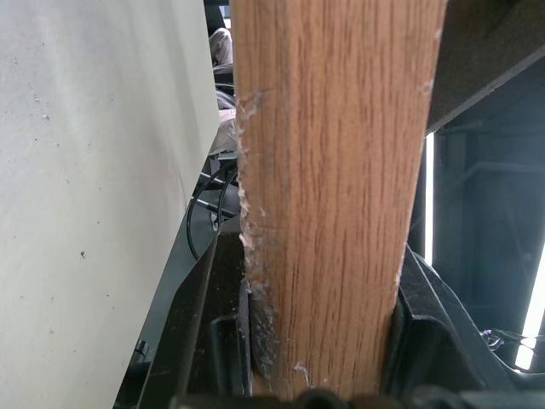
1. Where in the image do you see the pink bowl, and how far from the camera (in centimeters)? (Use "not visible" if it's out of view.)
not visible
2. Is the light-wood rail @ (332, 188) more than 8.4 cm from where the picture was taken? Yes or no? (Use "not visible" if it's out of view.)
No
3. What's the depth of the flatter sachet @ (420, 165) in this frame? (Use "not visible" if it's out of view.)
not visible
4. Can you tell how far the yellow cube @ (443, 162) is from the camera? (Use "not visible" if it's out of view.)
not visible
